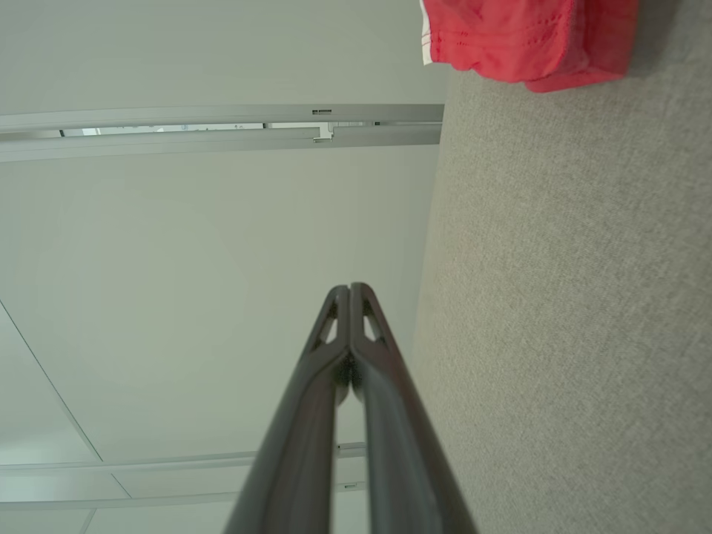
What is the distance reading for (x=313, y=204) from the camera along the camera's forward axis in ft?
2.40

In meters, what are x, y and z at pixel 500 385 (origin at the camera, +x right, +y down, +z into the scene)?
(0.101, 0.082, 0.258)

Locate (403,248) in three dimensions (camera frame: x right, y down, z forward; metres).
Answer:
(0.108, -0.041, 0.819)

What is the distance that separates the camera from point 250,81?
23.91 inches

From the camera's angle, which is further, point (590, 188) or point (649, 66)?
point (590, 188)

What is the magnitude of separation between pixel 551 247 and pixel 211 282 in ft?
2.36

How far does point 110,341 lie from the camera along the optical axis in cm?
82.1

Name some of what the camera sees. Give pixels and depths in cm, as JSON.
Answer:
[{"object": "garment", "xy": [523, 37], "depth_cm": 13.1}]

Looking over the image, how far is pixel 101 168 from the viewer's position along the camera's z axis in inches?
24.70

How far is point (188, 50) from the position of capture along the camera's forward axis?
56.7 centimetres

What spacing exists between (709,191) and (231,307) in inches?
32.21

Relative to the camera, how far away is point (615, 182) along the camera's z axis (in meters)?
0.16

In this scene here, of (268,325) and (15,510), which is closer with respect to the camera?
(268,325)

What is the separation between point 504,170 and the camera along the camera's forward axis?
0.788ft

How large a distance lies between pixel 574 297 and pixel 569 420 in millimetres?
64

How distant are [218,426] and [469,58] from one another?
1.10m

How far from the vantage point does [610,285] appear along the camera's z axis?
0.526ft

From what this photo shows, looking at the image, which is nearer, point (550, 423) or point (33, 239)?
point (550, 423)
